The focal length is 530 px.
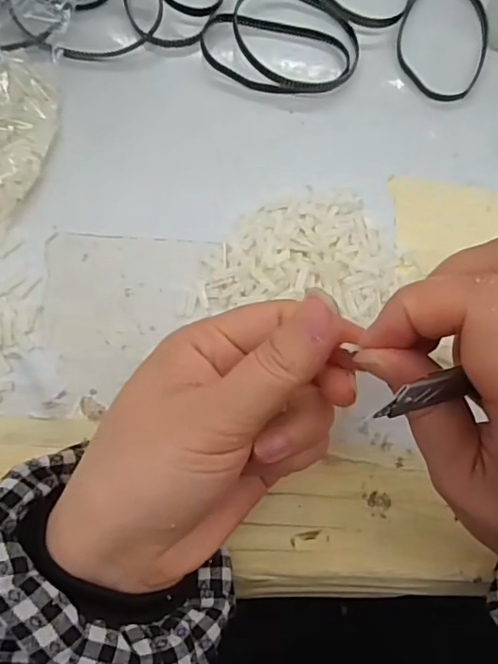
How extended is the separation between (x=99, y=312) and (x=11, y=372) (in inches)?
1.80

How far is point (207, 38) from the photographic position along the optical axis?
10.96 inches

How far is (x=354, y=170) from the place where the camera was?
27.2 cm

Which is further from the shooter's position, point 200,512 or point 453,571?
point 453,571

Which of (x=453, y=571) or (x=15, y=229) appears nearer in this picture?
(x=453, y=571)

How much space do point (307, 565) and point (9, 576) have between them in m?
0.12

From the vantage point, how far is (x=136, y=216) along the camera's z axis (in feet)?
0.86

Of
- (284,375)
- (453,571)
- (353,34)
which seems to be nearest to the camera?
(284,375)

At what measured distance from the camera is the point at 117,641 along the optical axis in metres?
0.17

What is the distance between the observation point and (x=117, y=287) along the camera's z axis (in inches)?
10.02

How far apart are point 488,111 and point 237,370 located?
213 mm

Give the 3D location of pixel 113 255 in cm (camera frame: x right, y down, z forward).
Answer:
(-6.1, -3.4, 25.9)

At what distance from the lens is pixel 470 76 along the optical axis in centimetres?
28.5

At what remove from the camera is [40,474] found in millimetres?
197

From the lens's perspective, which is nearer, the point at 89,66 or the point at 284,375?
the point at 284,375

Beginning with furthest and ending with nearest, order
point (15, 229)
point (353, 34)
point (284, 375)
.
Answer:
point (353, 34) > point (15, 229) > point (284, 375)

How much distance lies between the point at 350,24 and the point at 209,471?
0.24 meters

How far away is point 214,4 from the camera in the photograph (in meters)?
0.28

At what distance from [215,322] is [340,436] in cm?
8.5

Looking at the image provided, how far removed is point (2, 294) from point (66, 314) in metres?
0.03

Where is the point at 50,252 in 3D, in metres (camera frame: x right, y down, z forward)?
(-0.089, -0.034, 0.258)

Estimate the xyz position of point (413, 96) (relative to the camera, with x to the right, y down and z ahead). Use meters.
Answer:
(0.087, -0.121, 0.283)

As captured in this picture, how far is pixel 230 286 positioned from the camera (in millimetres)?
251
